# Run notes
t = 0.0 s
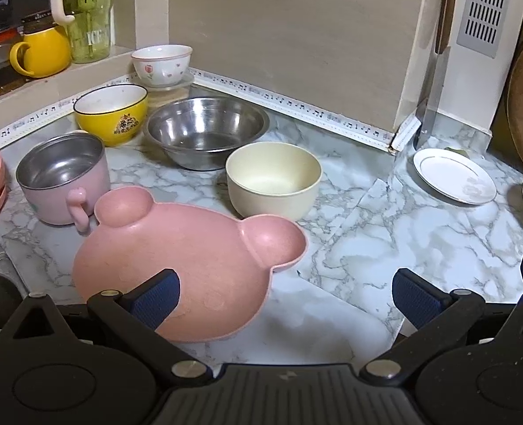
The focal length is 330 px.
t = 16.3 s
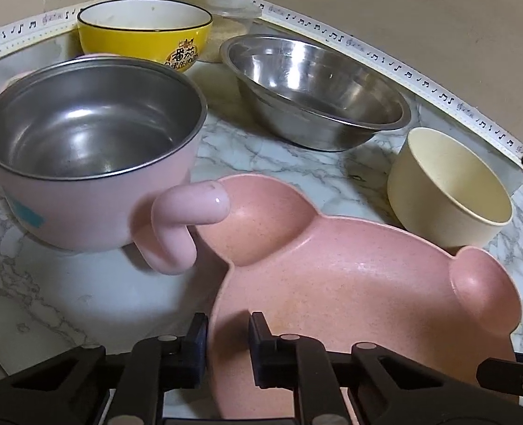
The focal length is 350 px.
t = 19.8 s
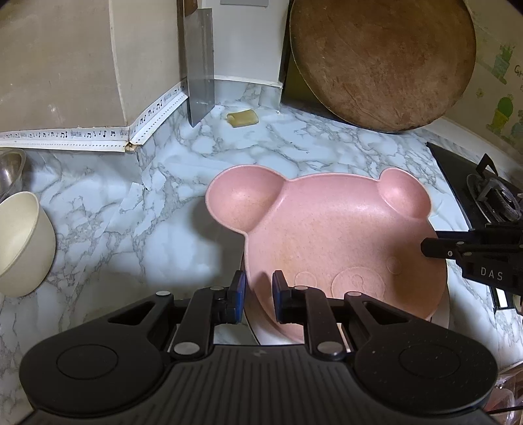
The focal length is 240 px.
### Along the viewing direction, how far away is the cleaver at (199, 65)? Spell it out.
thirty-three centimetres

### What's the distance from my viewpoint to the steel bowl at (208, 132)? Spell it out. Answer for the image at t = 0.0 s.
fifty-two centimetres

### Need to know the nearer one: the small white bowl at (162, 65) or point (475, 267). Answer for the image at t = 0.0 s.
point (475, 267)

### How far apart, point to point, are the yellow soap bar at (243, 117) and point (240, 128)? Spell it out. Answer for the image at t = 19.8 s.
two centimetres

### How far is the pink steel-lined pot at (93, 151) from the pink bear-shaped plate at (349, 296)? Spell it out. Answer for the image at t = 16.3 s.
nineteen centimetres

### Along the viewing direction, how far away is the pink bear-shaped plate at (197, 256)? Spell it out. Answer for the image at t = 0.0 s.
thirty-four centimetres

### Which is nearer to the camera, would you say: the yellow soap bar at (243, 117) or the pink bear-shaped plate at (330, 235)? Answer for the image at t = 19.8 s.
the pink bear-shaped plate

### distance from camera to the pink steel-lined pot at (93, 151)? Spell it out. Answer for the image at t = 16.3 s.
twenty-one centimetres

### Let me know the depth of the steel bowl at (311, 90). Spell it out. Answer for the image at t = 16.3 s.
thirty-six centimetres

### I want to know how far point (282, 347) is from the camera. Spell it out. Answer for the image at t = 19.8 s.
six centimetres

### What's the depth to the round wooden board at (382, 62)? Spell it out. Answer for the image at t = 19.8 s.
thirty-three centimetres

